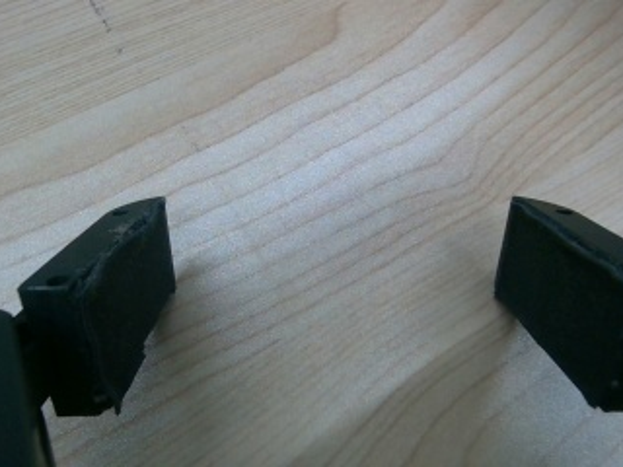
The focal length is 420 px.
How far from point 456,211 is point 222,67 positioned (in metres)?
0.082

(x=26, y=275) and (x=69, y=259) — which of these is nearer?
(x=69, y=259)

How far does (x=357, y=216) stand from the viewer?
10.9 cm

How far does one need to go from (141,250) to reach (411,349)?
6.2 cm

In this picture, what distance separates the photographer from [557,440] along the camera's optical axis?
8.8cm

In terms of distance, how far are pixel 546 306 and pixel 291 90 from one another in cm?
8.9

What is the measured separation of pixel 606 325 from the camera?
0.067 meters

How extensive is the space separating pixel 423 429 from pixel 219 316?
2.00 inches

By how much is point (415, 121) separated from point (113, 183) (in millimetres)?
86

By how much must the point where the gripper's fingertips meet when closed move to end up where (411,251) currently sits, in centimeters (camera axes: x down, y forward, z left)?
(0.3, -0.6, -1.6)

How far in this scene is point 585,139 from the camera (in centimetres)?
12.1

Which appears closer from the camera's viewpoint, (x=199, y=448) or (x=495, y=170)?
(x=199, y=448)

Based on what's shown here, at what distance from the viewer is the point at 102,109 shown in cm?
12.2

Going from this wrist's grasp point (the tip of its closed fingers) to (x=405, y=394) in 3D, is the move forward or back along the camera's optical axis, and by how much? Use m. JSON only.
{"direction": "back", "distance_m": 0.020}

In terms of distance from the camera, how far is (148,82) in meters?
0.126

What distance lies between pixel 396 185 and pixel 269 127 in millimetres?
39

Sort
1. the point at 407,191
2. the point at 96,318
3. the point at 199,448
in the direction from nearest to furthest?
the point at 96,318 → the point at 199,448 → the point at 407,191

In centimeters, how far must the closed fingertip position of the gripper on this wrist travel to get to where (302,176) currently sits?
2.1

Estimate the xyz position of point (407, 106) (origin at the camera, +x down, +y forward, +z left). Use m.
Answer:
(-0.038, 0.125, -0.028)

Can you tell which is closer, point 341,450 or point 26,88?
point 341,450

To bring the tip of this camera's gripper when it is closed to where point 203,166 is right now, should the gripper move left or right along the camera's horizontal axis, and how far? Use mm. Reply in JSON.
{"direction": "left", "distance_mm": 38}

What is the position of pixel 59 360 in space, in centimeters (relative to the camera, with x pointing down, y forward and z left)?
(1.9, 6.3, 3.8)

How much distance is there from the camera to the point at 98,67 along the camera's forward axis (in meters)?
0.128

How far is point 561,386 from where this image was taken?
3.66 inches

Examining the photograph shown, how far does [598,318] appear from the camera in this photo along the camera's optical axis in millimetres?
69

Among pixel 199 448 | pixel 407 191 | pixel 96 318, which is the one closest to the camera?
pixel 96 318

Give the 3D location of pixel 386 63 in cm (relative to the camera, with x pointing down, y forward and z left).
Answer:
(-5.3, 13.2, -2.3)
